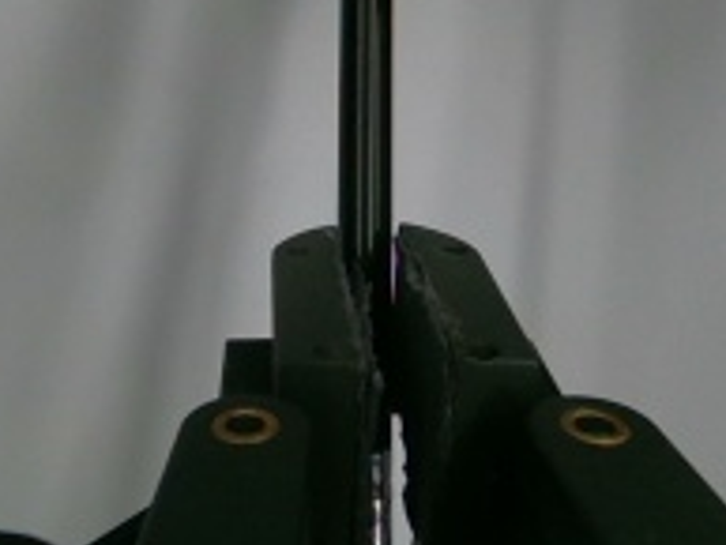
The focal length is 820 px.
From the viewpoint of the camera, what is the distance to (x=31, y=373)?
8.25 inches

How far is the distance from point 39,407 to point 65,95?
0.301 ft

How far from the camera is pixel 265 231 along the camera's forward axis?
0.738 feet

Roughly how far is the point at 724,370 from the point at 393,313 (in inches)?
6.18

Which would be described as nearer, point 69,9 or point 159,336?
point 159,336

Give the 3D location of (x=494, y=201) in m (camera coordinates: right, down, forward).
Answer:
(0.036, -0.020, 0.231)

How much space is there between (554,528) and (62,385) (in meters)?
0.17

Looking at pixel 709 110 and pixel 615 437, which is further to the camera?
pixel 709 110

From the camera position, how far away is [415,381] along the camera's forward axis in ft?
0.28

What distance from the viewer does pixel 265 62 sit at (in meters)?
0.24

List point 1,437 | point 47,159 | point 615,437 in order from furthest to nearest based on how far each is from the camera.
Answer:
point 47,159
point 1,437
point 615,437

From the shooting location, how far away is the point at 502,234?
0.23 meters

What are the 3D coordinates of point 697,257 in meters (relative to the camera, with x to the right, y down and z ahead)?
(0.090, -0.004, 0.230)

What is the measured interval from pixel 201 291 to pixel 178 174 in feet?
0.12

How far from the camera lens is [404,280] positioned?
0.09 meters

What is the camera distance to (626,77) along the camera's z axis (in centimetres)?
24.5

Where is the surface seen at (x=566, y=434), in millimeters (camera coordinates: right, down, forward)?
(17, 14, 72)

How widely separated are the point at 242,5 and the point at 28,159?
0.08 meters

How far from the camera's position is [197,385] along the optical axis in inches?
8.32

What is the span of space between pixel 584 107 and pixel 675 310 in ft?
0.21

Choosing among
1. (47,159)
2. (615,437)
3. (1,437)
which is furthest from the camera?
(47,159)

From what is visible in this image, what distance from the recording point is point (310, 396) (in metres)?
0.08
